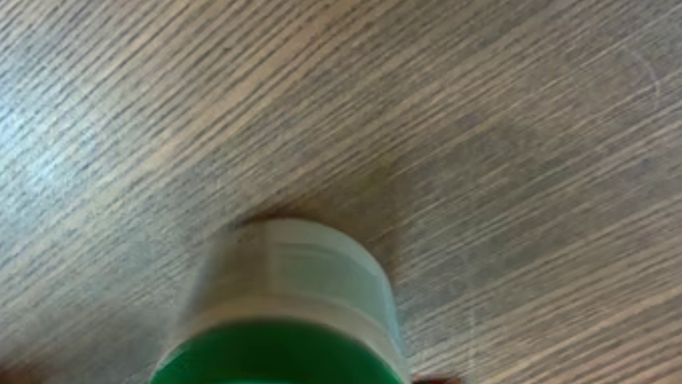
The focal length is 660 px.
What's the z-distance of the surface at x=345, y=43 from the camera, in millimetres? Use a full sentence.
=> The distance from the camera to the surface at x=345, y=43 comes out to 182 mm.
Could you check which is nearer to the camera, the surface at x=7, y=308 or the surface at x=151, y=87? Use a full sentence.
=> When the surface at x=7, y=308 and the surface at x=151, y=87 are compared by distance to the camera, the closer is the surface at x=151, y=87.
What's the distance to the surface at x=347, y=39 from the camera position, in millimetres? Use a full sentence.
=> The depth of the surface at x=347, y=39 is 181 mm.
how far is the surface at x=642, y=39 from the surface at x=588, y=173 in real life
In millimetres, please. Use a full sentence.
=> From the surface at x=588, y=173 to the surface at x=642, y=39 it is 38 mm.
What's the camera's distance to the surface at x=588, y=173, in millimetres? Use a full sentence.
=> The depth of the surface at x=588, y=173 is 197 mm.
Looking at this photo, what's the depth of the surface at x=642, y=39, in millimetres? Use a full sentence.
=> The scene depth at the surface at x=642, y=39 is 182 mm.
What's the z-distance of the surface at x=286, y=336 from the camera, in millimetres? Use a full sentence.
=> The surface at x=286, y=336 has a depth from the camera of 138 mm.
